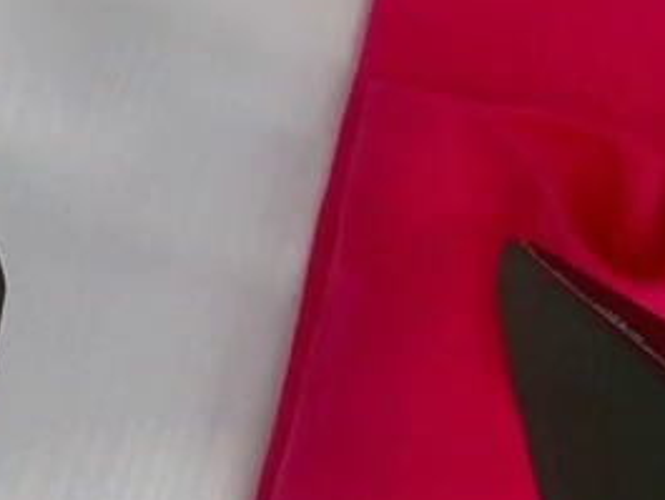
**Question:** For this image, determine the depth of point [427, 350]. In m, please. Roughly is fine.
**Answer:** ~0.21 m.

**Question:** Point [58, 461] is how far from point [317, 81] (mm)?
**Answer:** ~95 mm.

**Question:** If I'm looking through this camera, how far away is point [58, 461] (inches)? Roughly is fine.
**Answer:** ~8 in.

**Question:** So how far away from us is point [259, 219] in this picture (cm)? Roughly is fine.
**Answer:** ~20 cm.

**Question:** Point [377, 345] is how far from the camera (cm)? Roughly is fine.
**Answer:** ~21 cm.

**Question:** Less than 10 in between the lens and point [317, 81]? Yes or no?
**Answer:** Yes.

